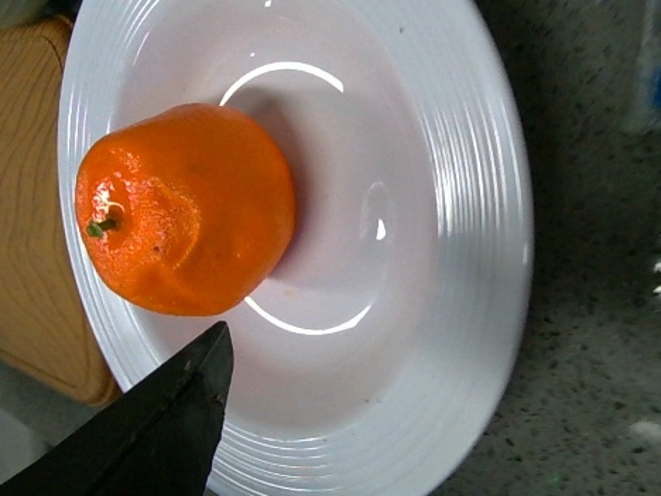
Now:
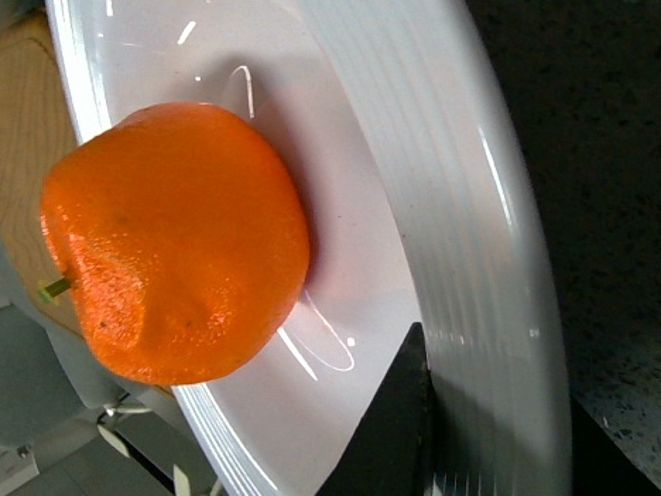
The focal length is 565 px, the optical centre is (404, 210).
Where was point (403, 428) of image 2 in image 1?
on the gripper
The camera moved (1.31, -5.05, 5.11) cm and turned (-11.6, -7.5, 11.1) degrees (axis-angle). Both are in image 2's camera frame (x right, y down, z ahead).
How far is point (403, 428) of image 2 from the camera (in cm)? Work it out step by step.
In image 1: it moves with the camera, so can't triangulate
Depth by eye ≈ 7.3 cm
